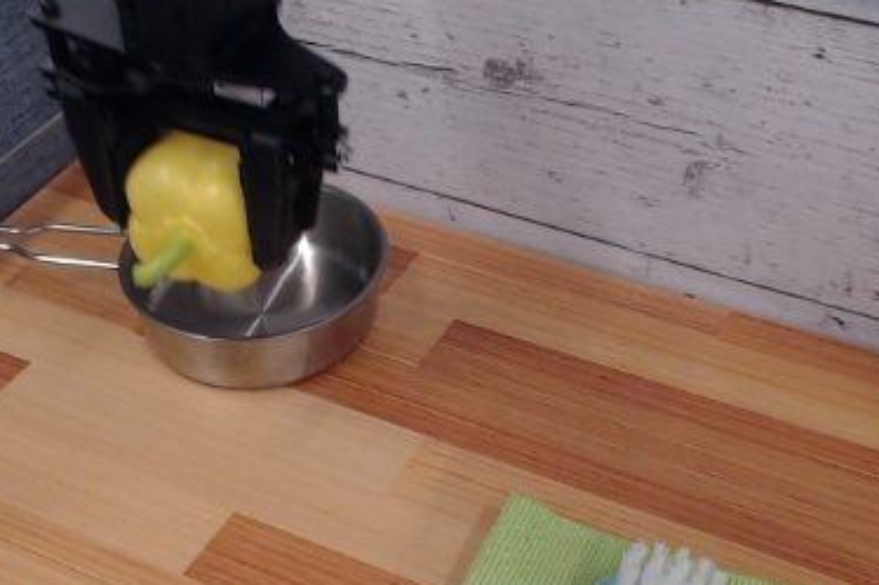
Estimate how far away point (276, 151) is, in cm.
40.7
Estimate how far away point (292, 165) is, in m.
0.414
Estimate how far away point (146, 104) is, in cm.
43.0
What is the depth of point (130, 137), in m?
0.450
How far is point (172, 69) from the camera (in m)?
0.405
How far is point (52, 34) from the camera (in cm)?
43.0
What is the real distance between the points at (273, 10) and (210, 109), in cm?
3.6
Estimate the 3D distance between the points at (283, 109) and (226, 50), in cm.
2.4
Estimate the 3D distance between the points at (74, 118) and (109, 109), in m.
0.012
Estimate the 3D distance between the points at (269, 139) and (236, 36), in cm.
3.3
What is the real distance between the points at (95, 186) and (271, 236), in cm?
6.3
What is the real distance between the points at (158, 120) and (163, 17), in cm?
4.3
